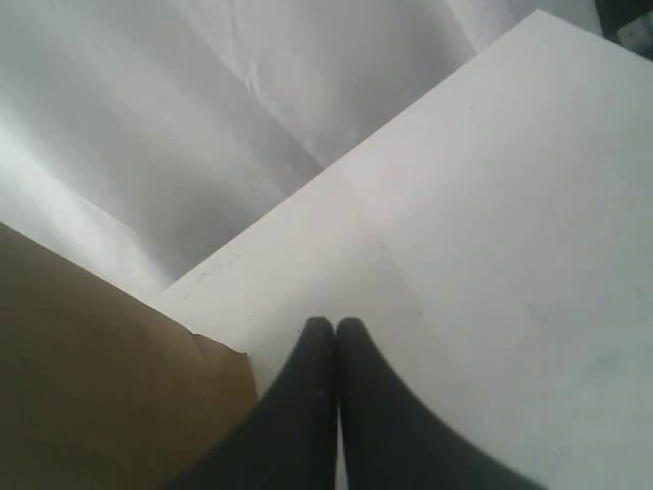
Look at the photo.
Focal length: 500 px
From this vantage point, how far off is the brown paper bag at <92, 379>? 291 mm
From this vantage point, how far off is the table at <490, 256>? 402 mm
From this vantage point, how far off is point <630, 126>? 402 mm
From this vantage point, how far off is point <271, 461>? 65 mm
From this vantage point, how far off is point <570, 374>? 310 mm
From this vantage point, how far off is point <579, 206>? 384 mm
